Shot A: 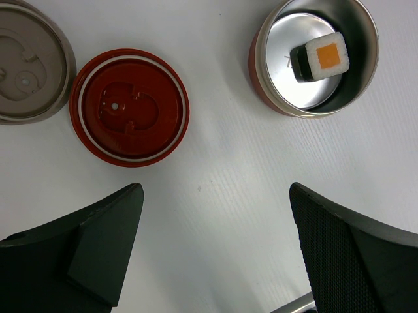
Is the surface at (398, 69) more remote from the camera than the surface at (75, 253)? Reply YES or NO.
YES

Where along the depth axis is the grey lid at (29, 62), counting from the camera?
The distance from the camera to the grey lid at (29, 62) is 24.8 cm.

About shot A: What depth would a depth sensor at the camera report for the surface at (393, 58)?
The estimated depth of the surface at (393, 58) from the camera is 29.0 cm.

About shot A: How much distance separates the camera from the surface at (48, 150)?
The z-distance from the camera to the surface at (48, 150) is 26.7 cm.

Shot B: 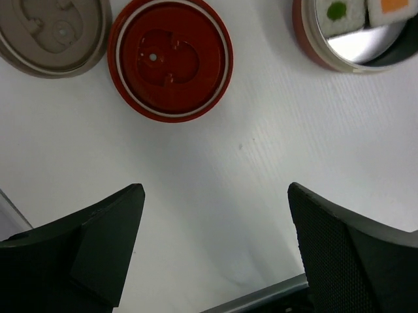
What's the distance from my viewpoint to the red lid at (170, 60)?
The estimated depth of the red lid at (170, 60) from the camera is 24.6 cm.

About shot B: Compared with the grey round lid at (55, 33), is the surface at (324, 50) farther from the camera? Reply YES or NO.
NO

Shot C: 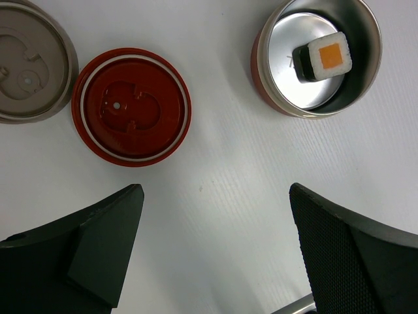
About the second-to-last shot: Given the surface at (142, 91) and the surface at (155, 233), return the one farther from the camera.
Of the surface at (142, 91) and the surface at (155, 233), the one farther from the camera is the surface at (155, 233).

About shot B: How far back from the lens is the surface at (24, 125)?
The surface at (24, 125) has a depth from the camera of 27.1 cm.

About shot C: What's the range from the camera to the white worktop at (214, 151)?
In camera coordinates, the white worktop at (214, 151) has a depth of 28.6 cm.

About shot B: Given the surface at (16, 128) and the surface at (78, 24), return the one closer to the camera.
Looking at the surface at (16, 128) and the surface at (78, 24), the camera sits closer to the surface at (78, 24).

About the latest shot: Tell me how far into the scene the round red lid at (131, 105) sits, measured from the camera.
The camera is separated from the round red lid at (131, 105) by 26.6 cm.

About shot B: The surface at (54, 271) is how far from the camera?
The camera sees the surface at (54, 271) at a depth of 6.9 cm.

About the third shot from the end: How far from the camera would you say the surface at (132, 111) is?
The surface at (132, 111) sits 26.7 cm from the camera.

